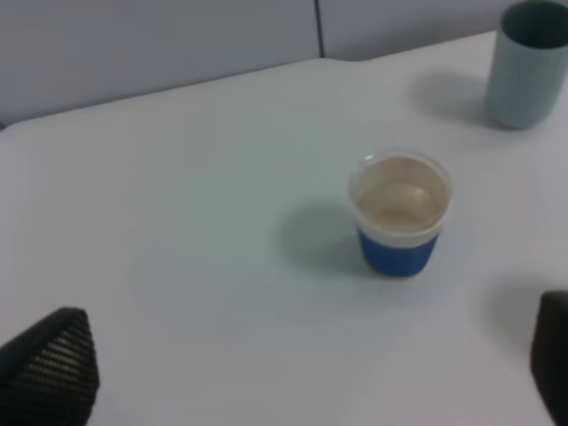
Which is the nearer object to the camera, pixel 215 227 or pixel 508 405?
pixel 508 405

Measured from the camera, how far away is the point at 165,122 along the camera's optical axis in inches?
22.94

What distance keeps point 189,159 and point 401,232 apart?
0.263m

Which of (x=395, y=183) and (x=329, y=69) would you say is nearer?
(x=395, y=183)

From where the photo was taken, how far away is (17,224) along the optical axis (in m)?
0.523

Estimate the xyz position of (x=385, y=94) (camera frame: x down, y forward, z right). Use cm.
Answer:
(-12.0, 56.3, 10.7)

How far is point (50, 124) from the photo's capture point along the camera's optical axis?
24.02 inches

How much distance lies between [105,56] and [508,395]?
49.9 centimetres

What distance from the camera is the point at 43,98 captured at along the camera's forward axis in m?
0.611

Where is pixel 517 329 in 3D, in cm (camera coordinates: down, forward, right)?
(8.9, 40.5, 17.4)

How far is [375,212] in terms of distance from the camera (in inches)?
15.33

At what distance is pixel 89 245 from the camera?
0.499 m

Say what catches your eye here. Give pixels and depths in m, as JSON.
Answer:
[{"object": "teal cup", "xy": [528, 67], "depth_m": 0.470}]

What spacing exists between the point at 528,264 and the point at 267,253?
0.213 metres

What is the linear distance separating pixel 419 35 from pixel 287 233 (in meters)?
0.312

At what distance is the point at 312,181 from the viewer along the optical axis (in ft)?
1.679

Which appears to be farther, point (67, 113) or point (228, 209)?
point (67, 113)

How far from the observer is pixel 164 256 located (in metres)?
0.483
